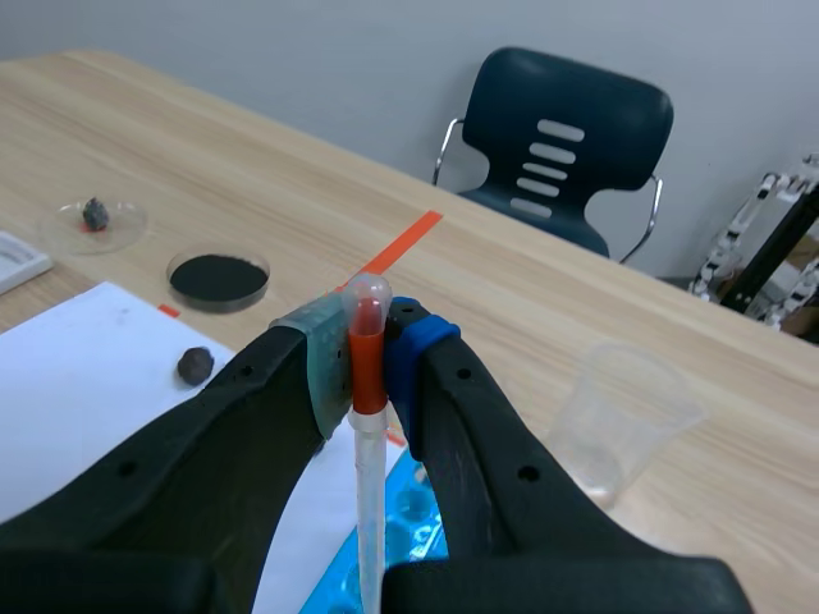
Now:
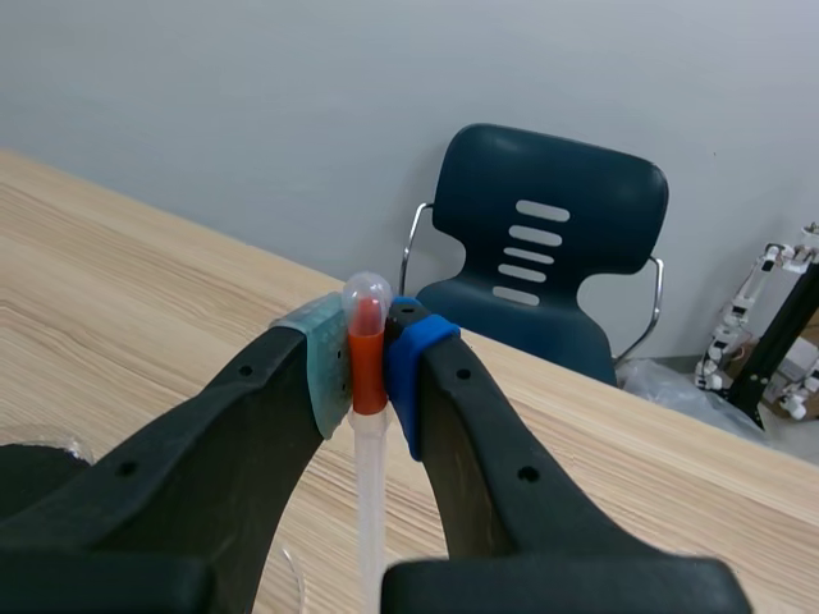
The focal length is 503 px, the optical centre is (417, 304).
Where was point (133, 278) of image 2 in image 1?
[252, 161]
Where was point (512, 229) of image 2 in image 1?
[532, 146]
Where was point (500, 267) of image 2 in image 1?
[519, 181]
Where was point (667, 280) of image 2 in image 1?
[666, 199]
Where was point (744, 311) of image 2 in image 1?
[737, 235]
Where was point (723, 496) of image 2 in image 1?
[666, 323]
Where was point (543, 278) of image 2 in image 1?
[556, 192]
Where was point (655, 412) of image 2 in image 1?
[629, 274]
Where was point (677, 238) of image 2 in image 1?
[682, 164]
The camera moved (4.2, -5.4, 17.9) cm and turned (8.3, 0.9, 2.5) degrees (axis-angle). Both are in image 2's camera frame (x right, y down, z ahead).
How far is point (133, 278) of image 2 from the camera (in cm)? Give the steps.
Same point in image 1: (252, 161)
Lens distortion: small
Without the rotation = (252, 161) rotated by (-8.3, -0.9, -2.5) degrees = (244, 244)
Shift in x = 244 − 133 = 111 px
Pixels from centre = 244 − 417 = -173 px
Depth = (focal length × move right − pixels from centre × move ahead) / shift = (503 × 4.2 − (-173) × 17.9) / 111 = (2112.6 − (-3096.7)) / 111 = 5209.3 / 111 = 46.9 cm
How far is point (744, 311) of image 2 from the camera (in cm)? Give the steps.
Same point in image 1: (737, 235)
Lens distortion: small
Without the rotation = (737, 235) rotated by (-8.3, -0.9, -2.5) degrees = (721, 295)
Shift in x = 721 − 744 = -23 px
Pixels from centre = 721 − 417 = 304 px
Depth = (focal length × move right − pixels from centre × move ahead) / shift = (503 × 4.2 − 304 × 17.9) / (-23) = (2112.6 − 5441.6) / (-23) = -3329 / (-23) = 144.7 cm
